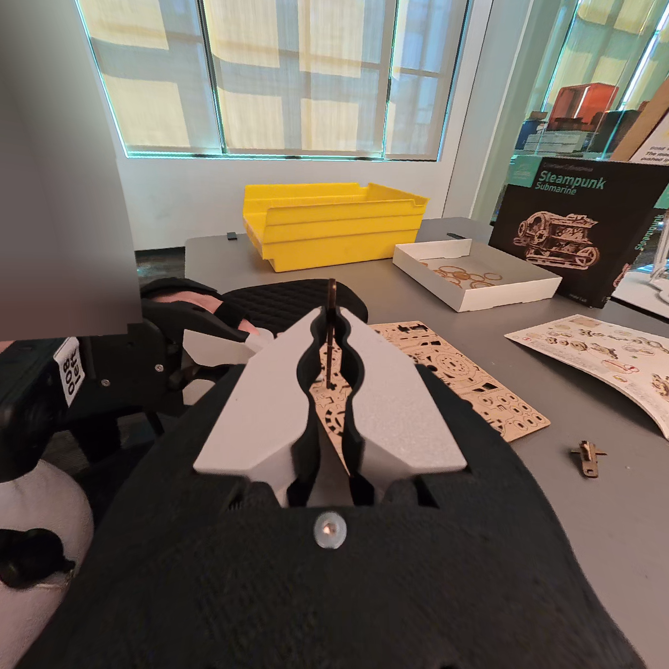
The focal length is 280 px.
How do pixel column 641, row 438 and pixel column 562, row 526 compare, which is closer to the camera?
Answer: Pixel column 562, row 526 is closer.
distance camera pixel column 424, row 599
Answer: Estimated at 1.7 inches.
Pixel column 200, row 147: more than 50 inches from the lens or not? Return a boolean.
Answer: True
Please tell me whether pixel column 106, row 54 or pixel column 285, row 200 is farther from the camera.
Answer: Pixel column 106, row 54 is further.
